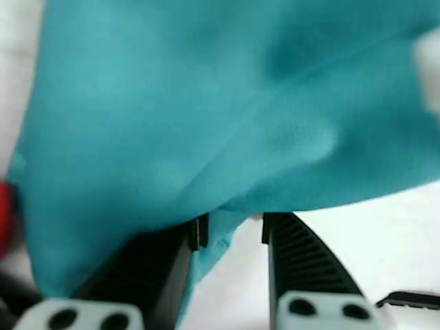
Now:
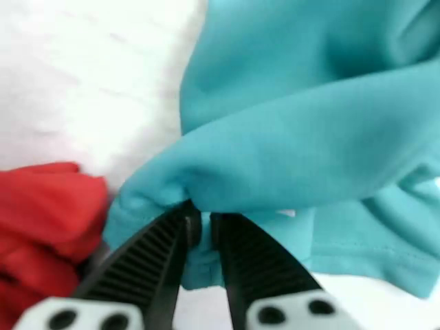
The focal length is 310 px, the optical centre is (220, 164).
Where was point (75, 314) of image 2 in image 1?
on the gripper
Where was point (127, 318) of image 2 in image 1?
on the gripper
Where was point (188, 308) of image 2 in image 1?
hidden
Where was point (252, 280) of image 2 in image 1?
on the gripper
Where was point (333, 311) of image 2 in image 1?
on the gripper
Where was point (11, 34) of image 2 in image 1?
out of view
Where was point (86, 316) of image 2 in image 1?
on the gripper
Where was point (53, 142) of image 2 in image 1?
out of view
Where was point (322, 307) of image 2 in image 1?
on the gripper
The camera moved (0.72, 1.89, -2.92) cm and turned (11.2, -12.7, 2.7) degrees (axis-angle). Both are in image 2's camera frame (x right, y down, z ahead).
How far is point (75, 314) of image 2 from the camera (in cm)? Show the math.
In image 1: it moves with the camera, so can't triangulate
Depth ≈ 7.1 cm
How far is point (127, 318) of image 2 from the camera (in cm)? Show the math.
In image 1: it moves with the camera, so can't triangulate
Depth ≈ 7.0 cm
